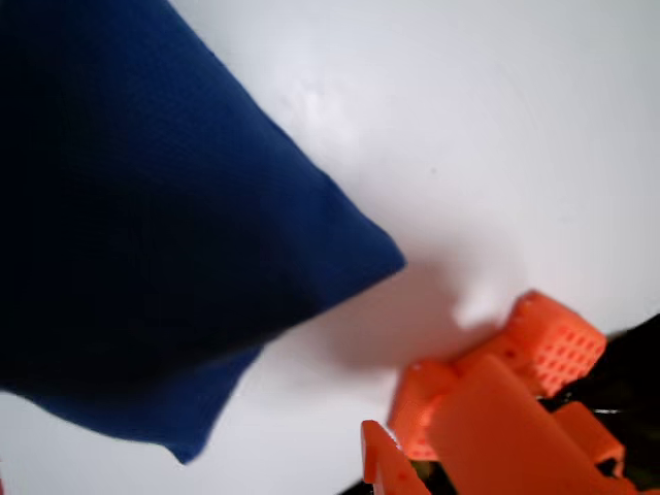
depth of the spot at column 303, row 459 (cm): 15.2
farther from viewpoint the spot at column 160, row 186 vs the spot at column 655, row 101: spot at column 655, row 101
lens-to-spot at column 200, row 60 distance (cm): 6.4
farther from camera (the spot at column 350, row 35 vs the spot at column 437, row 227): spot at column 437, row 227
